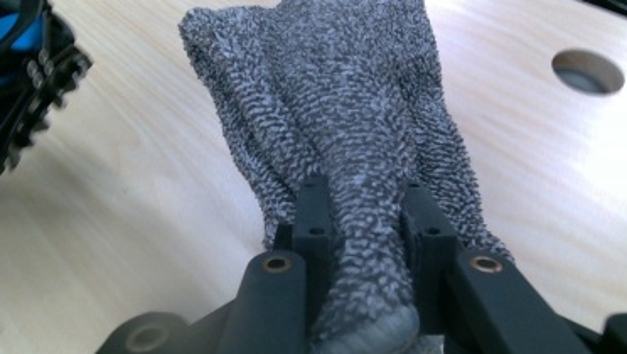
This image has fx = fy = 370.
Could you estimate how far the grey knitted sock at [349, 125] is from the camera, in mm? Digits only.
102
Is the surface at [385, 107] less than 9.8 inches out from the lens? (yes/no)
Yes
